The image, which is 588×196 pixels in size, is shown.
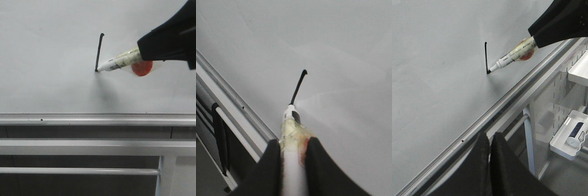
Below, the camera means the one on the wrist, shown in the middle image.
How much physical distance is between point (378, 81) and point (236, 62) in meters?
0.19

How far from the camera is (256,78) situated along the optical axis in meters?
0.25

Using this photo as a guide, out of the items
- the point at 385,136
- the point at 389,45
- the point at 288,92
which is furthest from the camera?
the point at 288,92

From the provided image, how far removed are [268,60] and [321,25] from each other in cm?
8.1

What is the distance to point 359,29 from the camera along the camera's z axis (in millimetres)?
126

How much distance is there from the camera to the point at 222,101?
36.3 cm

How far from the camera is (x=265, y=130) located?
0.28 meters

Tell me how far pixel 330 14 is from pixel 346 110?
6.7cm

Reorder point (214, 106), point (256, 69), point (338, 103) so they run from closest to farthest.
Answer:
point (338, 103) < point (256, 69) < point (214, 106)

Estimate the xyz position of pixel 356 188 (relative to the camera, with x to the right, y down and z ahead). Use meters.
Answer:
(0.020, 0.029, 0.070)

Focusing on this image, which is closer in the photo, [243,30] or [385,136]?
[385,136]

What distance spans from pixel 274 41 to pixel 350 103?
0.291ft

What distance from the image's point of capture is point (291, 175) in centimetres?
9.3

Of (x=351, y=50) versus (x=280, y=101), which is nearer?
(x=351, y=50)

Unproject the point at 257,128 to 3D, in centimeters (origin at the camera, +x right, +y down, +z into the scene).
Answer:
(-4.9, 4.0, 28.9)

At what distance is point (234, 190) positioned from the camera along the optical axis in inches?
2.75

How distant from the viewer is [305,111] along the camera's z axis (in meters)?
0.20

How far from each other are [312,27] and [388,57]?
0.06 metres

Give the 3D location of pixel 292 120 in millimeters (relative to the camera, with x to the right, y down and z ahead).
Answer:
(-1, 14, 128)

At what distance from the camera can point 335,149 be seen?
0.618ft

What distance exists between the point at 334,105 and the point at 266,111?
112 millimetres

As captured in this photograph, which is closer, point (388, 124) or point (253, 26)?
point (388, 124)

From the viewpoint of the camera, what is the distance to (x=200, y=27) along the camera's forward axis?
315mm
